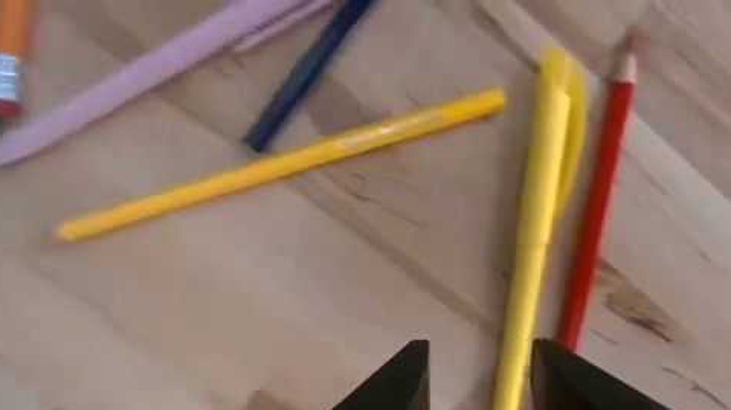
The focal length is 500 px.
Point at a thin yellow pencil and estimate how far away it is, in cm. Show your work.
Position in the image: (286, 162)
Edges: (56, 233), (504, 97)
Size in the image = √((504 − 56)² + (233 − 97)²) = 468 px
True size ≈ 16.2 cm
Distance from the camera = focal length × true size / size in the image = 500 × 16.2 / 468 = 17.3 cm
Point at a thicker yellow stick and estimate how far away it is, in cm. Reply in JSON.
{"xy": [534, 243], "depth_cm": 16.8}
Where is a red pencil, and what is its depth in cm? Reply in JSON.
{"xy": [591, 229], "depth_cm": 17.5}
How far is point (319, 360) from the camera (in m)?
0.185
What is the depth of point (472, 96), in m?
0.164
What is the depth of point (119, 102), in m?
0.164
